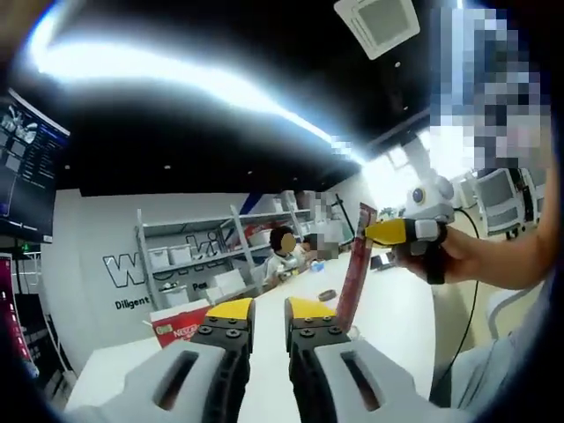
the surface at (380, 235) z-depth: 0.171 metres
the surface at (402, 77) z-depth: 2.063 metres
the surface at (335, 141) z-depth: 3.411 metres
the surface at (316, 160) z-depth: 4.262 metres
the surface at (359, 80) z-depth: 2.143 metres
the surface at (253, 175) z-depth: 3.770 metres
